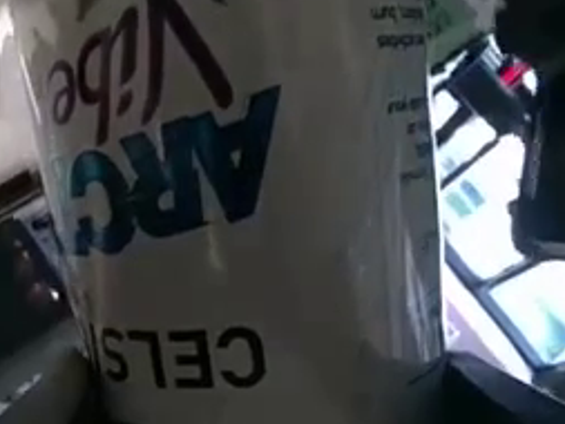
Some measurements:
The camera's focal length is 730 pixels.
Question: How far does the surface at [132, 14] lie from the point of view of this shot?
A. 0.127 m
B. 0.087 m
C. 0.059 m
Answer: B. 0.087 m

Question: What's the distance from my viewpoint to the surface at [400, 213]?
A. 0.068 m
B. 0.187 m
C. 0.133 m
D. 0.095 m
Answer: D. 0.095 m

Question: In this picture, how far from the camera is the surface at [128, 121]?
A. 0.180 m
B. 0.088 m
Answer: B. 0.088 m

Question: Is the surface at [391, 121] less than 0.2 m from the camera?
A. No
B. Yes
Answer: B. Yes

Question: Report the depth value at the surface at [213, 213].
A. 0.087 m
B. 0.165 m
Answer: A. 0.087 m

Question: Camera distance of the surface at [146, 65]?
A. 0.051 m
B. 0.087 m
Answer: B. 0.087 m

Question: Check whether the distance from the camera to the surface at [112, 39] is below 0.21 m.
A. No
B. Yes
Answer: B. Yes

